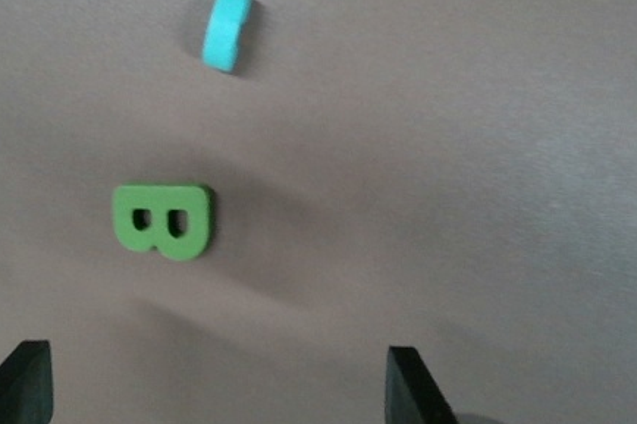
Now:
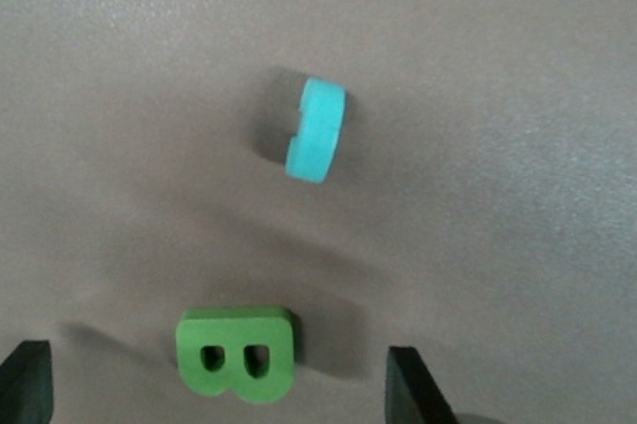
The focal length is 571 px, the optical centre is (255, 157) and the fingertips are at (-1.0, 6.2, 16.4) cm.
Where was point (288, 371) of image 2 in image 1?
[203, 233]
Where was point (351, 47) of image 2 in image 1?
out of view
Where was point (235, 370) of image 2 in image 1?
[159, 230]
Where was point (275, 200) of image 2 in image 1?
[194, 87]
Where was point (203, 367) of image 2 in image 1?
[134, 227]
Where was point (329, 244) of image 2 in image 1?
[241, 129]
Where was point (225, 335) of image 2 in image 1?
[152, 200]
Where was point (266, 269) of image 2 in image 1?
[188, 149]
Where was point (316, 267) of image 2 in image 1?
[232, 151]
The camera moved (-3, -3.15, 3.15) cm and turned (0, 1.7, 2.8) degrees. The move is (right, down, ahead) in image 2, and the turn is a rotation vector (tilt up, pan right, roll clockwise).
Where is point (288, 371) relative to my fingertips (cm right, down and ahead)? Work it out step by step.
Match in image 1: (203, 233)
Lens distortion: small
With the camera's turn undone = (203, 233) rotated by (0, -1.7, -2.8) degrees = (190, 236)
Parallax in y = 236 − 371 = -135 px
Pixels from centre = 236 − 157 = 79 px
Depth = (focal length × move down − pixels from centre × move ahead) ÷ parallax = (571 × (-3.15) − 79 × 3.15) ÷ (-135) = (-1798.65 − 248.85) ÷ (-135) = -2047.5 ÷ (-135) = 15.2 cm
Right of the camera = (x − centre x) × depth ÷ focal length = (288 − 255) × 15.2 ÷ 571 = 0.9 cm
Down from the camera = (y − centre y) × depth ÷ focal length = (371 − 157) × 15.2 ÷ 571 = 5.7 cm
Offset = (right, down, depth) − fingertips = (0.9, 5.7, 15.2) − (-1.0, 6.2, 16.4) = (1.9, -0.5, -1.2) cm
Between the fingers? yes
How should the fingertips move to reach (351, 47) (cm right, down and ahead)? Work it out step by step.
Match in image 1: out of view, so can't triangulate
Estimated depth ≈ 14.5 cm
Right of the camera = (x − centre x) × depth ÷ focal length = (351 − 255) × 14.5 ÷ 571 = 2.4 cm
Down from the camera = (y − centre y) × depth ÷ focal length = (47 − 157) × 14.5 ÷ 571 = -2.8 cm
Offset = (right, down, depth) − fingertips = (2.4, -2.8, 14.5) − (-1.0, 6.2, 16.4) = (3.4, -9.0, -1.9) cm
Between the fingers? no
